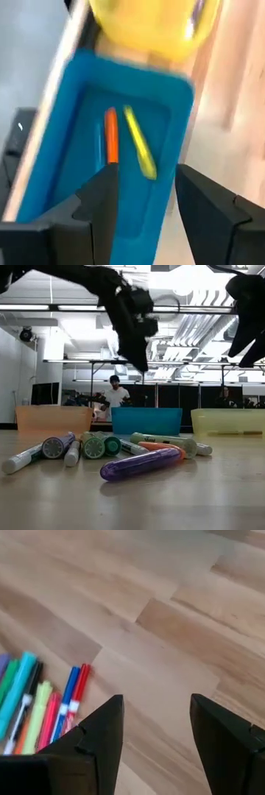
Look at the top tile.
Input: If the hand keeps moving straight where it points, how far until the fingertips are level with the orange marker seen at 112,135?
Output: Around 6.6 in to go.
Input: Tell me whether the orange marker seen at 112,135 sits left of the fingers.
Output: yes
